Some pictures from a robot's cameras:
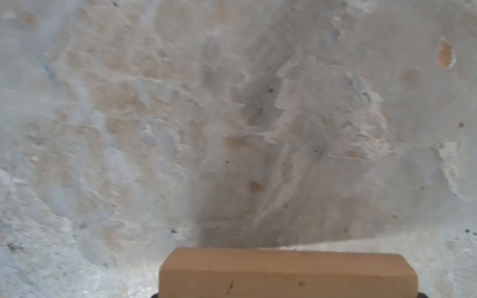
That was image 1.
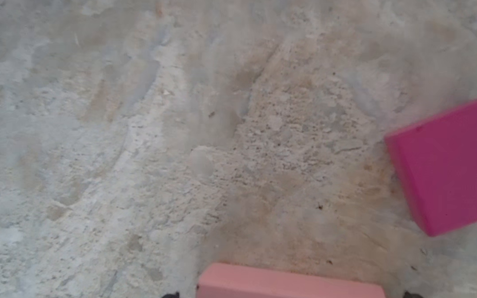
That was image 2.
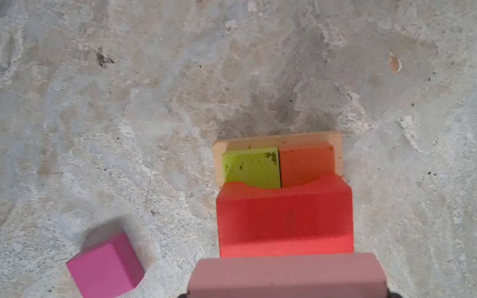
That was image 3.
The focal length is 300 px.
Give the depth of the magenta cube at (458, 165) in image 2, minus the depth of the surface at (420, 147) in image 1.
-3.5 cm.
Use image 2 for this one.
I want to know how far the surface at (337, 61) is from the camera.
9.7 cm.
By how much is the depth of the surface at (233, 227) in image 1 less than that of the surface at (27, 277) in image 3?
9.6 cm.
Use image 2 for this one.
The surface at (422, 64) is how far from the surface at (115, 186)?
11.8 cm.
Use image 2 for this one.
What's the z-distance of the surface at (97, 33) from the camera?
12.3 cm.
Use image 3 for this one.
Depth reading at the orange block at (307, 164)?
15.6 cm.
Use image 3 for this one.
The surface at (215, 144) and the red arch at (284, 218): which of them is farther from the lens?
The surface at (215, 144).
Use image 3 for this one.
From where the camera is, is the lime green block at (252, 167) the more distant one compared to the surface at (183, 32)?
No.
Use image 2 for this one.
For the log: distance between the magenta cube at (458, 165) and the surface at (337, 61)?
4.8 cm.
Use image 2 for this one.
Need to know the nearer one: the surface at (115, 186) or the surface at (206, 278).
The surface at (206, 278).
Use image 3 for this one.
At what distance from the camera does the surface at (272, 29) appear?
17.8 cm.
